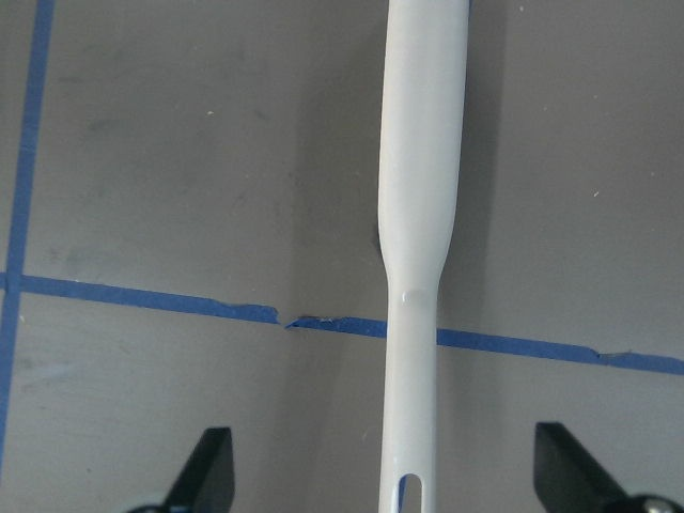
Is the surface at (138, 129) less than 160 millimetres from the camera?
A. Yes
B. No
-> B
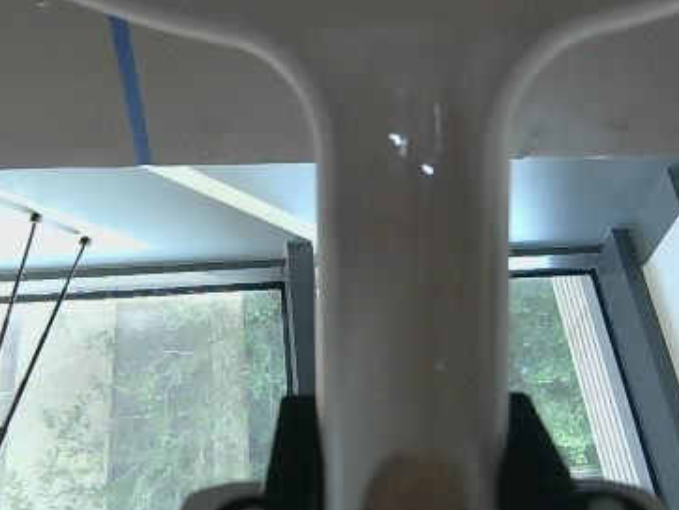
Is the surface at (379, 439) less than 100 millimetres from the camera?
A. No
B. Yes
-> A
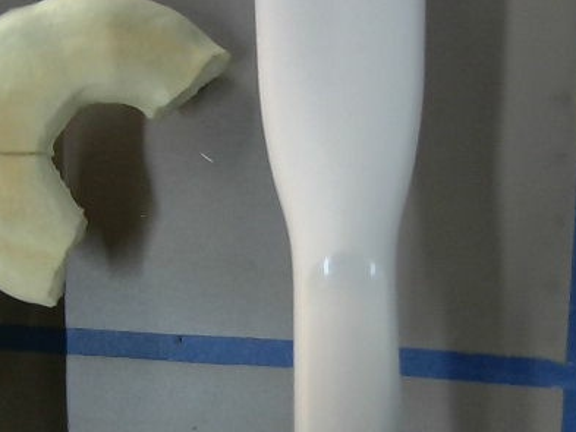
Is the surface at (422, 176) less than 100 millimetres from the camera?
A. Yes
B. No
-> B
